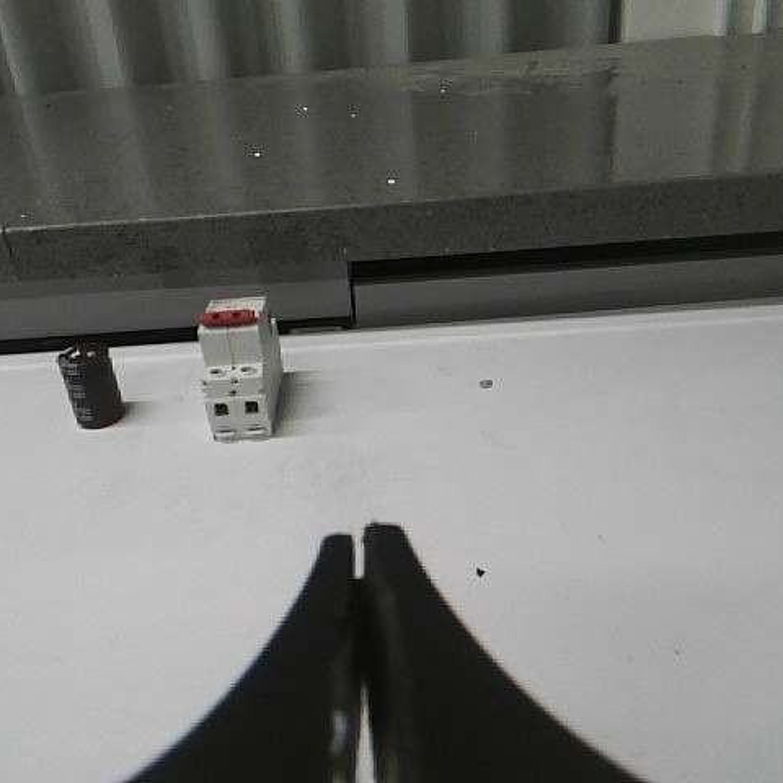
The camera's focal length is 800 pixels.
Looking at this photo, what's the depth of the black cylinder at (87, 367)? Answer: approx. 478 mm
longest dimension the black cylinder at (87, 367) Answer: approx. 51 mm
